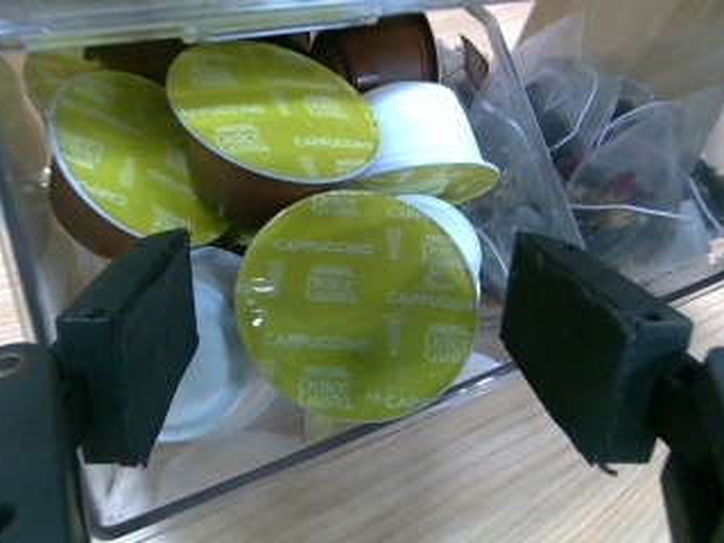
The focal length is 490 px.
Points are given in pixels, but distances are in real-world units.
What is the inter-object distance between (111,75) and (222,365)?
84 mm

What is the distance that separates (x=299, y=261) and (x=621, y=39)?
0.650ft

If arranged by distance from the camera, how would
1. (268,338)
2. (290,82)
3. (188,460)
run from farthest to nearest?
(188,460), (290,82), (268,338)

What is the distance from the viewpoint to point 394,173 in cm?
12.9

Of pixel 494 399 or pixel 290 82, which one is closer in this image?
pixel 290 82

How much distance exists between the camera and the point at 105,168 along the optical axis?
11.1cm

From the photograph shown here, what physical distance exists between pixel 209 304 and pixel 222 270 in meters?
0.012

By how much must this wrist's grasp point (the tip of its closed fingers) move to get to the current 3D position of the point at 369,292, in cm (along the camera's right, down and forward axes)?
(0.6, 0.9, -0.1)

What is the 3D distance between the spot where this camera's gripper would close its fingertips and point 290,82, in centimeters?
4.8

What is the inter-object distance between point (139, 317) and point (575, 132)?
172 millimetres

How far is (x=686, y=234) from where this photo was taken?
171 millimetres

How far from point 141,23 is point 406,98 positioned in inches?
2.83

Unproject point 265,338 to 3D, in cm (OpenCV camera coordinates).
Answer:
(-2.0, 1.4, 10.0)

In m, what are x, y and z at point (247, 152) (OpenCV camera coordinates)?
(-0.025, -0.026, 0.105)

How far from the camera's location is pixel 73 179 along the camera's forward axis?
0.104m

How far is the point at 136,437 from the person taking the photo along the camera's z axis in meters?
0.074

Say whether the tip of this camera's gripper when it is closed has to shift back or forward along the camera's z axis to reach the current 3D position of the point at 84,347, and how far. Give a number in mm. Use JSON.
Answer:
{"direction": "back", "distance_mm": 40}

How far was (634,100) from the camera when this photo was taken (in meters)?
0.211

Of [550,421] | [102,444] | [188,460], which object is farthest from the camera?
[550,421]

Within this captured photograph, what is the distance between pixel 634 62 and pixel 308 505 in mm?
229

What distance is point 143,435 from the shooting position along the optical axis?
0.077 meters

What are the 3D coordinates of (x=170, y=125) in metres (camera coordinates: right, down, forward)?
(-0.053, -0.040, 0.131)

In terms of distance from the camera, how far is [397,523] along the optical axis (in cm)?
16.4

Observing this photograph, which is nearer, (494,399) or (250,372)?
(250,372)

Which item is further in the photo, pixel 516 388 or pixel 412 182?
pixel 516 388

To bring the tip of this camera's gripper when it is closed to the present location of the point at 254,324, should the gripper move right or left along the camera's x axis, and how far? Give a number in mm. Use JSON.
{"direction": "left", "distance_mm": 18}

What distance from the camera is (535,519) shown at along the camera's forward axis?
0.571 ft
